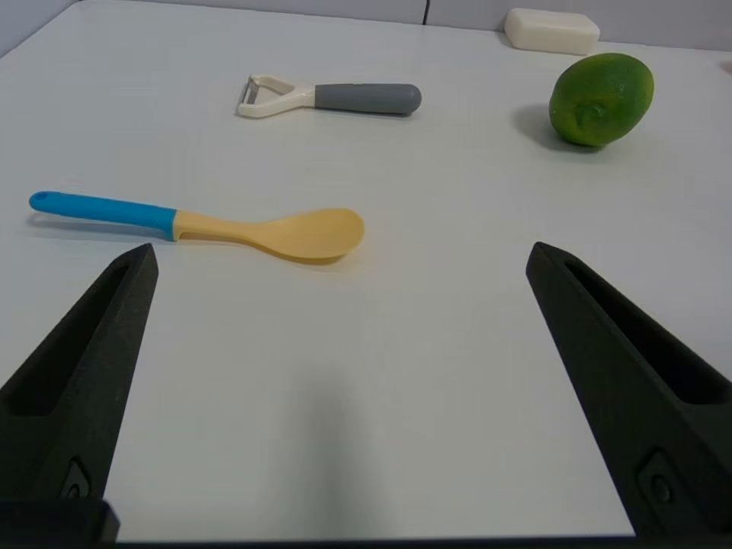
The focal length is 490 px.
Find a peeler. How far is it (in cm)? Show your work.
Pixel: (360, 97)
Edges: (240, 96), (421, 96)
Size in pixels = 421 - 240 = 181 px
Real size ≈ 14.4 cm
Distance = focal length × real size / size in pixels = 490 × 14.4 / 181 = 39.0 cm
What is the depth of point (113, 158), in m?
0.33
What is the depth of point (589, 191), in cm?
33.5
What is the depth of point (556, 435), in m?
0.20
